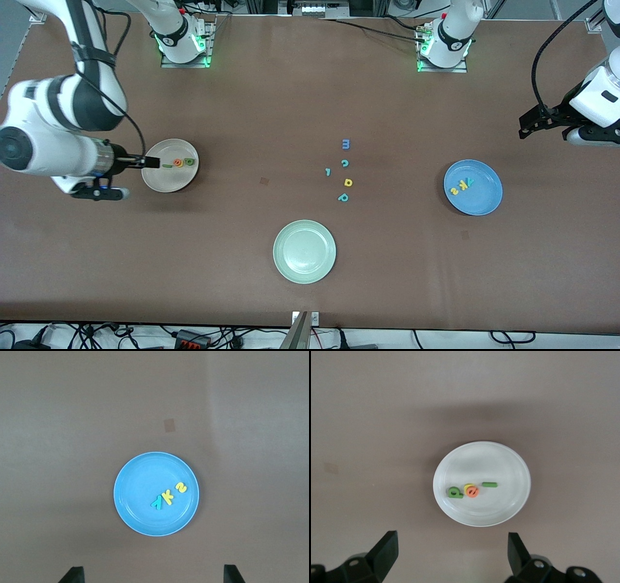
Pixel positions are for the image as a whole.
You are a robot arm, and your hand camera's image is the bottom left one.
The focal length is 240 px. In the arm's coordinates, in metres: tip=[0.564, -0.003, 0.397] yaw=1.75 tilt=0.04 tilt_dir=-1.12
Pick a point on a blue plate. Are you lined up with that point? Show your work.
Blue plate: at (137, 490)
Spot straight below the gripper: (172, 490)
Offset right in the picture ≈ -0.081 m
Offset up in the picture ≈ 0.001 m
Picture right, in the arm's axes = (cos(yaw), sin(yaw)) = (cos(1.75), sin(1.75)) = (-0.178, 0.984)
Picture up, in the arm's axes = (-sin(yaw), cos(yaw)) = (-0.984, -0.178)
Move = offset right × picture right + offset up × picture up = -0.081 × (-0.178, 0.984) + 0.001 × (-0.984, -0.178) = (0.013, -0.080) m
New position = tip + move = (0.564, -0.003) + (0.013, -0.080) = (0.577, -0.083) m
Distance to move = √(0.013² + (-0.080)²) = 0.081 m
Lined up (within 0.02 m)? 0.081 ≥ 0.02, so no
